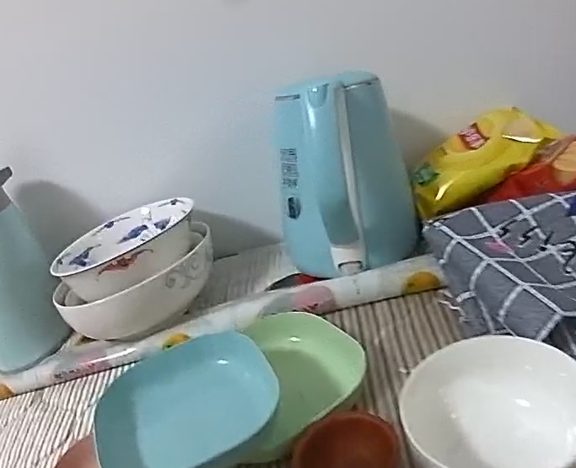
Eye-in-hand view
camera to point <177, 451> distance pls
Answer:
about 0.348 meters
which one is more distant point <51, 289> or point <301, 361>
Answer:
point <51, 289>
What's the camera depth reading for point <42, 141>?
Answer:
about 0.635 meters
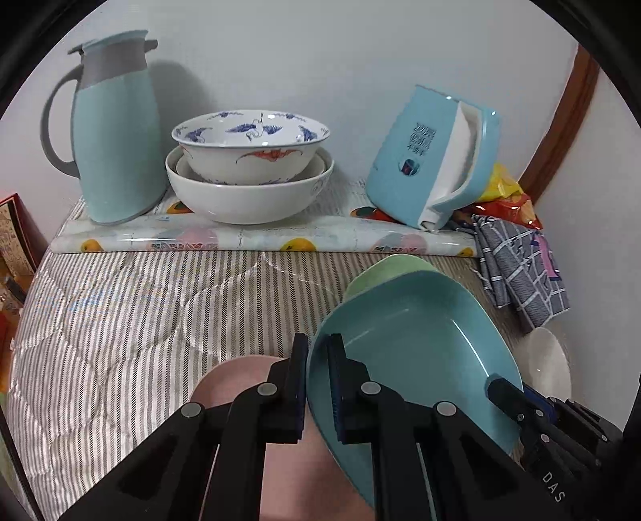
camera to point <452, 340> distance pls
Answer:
about 0.157 meters
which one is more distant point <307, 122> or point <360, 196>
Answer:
point <360, 196>
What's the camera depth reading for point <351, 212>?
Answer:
about 0.338 meters
